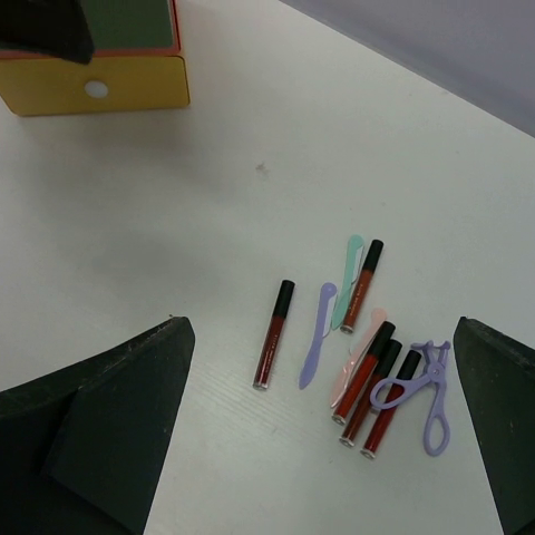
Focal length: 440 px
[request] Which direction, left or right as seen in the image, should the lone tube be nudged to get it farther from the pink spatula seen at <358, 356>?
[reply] left
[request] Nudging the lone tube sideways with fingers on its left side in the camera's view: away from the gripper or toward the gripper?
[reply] toward the gripper
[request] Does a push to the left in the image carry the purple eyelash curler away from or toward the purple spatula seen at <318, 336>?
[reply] toward
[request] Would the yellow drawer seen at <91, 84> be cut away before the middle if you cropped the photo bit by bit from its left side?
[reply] yes
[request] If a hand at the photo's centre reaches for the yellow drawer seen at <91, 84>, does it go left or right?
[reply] left
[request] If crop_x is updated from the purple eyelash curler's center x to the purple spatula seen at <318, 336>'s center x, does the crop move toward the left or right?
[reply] left
